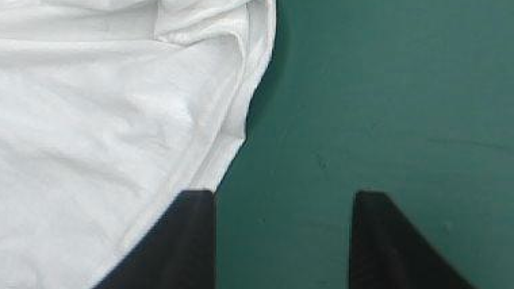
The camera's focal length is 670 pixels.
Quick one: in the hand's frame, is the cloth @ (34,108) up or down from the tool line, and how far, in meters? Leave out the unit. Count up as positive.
-0.108
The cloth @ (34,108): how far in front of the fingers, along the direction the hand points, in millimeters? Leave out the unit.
292
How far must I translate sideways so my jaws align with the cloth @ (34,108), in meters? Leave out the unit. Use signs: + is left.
+0.157
